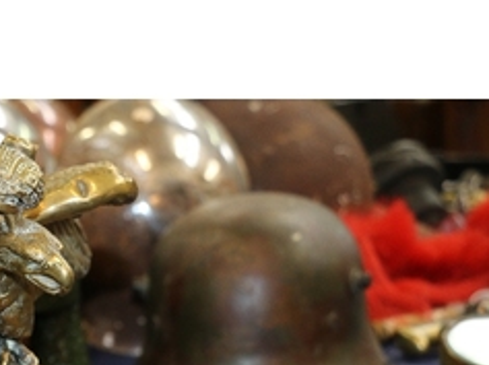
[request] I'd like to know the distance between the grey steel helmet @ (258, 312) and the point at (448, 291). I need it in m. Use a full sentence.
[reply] distance from the grey steel helmet @ (258, 312) to the point at (448, 291) is roughly 0.42 meters
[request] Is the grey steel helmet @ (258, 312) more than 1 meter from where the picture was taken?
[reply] yes
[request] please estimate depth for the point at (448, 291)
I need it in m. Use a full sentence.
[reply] Measured from the camera, the point at (448, 291) is 2.33 meters away.
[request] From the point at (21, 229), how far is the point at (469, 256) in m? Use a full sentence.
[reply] A straight line from the point at (21, 229) to the point at (469, 256) would be 1.19 meters long.
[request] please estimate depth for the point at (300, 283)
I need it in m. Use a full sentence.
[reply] The distance from the camera to the point at (300, 283) is 1.99 meters.
